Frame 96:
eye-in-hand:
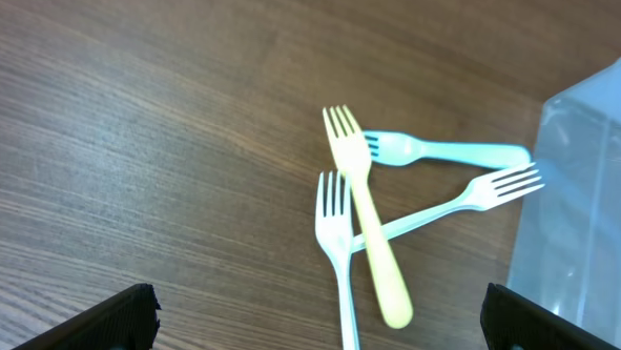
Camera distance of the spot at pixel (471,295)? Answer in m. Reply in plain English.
The distance from the camera to the spot at pixel (471,295) is 0.251 m.
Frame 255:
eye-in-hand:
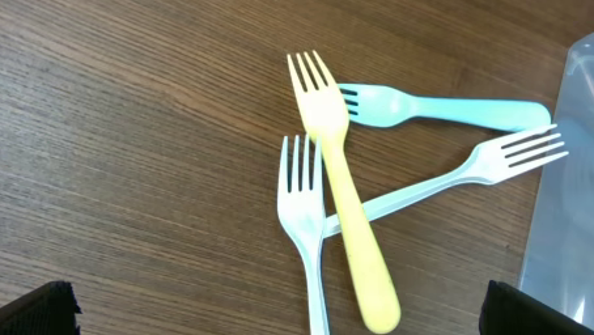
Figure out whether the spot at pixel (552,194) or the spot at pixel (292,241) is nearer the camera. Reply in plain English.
Between the spot at pixel (292,241) and the spot at pixel (552,194), the one more in the foreground is the spot at pixel (292,241).
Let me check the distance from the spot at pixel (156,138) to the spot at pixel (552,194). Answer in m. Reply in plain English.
Going straight from the spot at pixel (156,138) to the spot at pixel (552,194) covers 0.251 m.
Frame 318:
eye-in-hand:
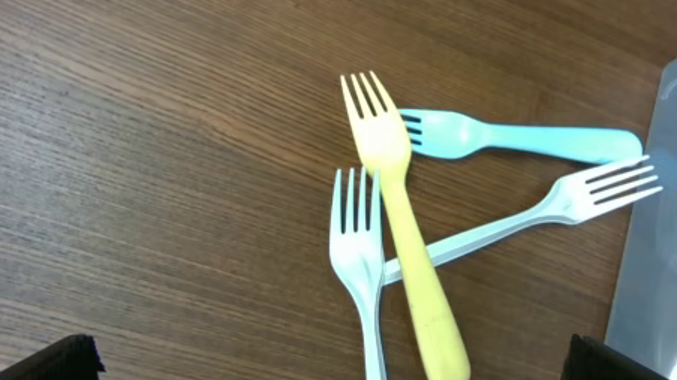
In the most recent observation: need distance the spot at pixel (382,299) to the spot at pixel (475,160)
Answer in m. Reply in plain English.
The distance separating the spot at pixel (382,299) and the spot at pixel (475,160) is roughly 0.090 m.
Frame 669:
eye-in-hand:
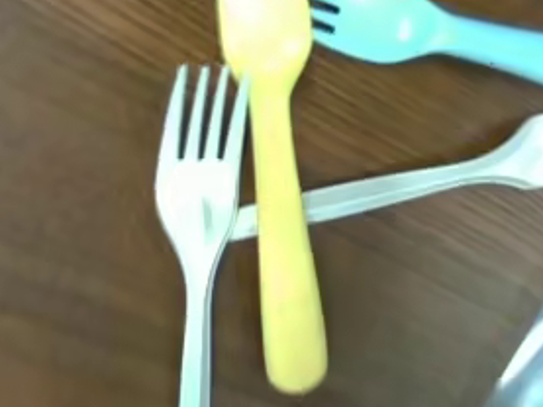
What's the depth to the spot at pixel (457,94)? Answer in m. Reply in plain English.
The camera sees the spot at pixel (457,94) at a depth of 0.224 m.
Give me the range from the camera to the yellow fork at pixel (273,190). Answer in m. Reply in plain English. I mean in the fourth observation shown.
The distance between the camera and the yellow fork at pixel (273,190) comes out to 0.198 m.
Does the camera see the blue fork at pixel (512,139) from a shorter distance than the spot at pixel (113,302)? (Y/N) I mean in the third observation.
N.
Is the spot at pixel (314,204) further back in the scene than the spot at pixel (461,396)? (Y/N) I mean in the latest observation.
N.
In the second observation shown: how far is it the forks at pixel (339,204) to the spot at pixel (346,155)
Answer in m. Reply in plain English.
Taking depth into account, the forks at pixel (339,204) and the spot at pixel (346,155) are 0.032 m apart.
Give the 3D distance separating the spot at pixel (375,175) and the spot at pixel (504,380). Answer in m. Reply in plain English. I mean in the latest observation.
The 3D distance between the spot at pixel (375,175) and the spot at pixel (504,380) comes to 0.104 m.
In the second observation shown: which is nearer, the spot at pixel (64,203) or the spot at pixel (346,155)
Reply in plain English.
Looking at the spot at pixel (64,203) and the spot at pixel (346,155), what sits nearer the lens is the spot at pixel (64,203).
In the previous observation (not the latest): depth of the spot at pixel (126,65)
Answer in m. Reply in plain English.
The distance between the camera and the spot at pixel (126,65) comes out to 0.228 m.
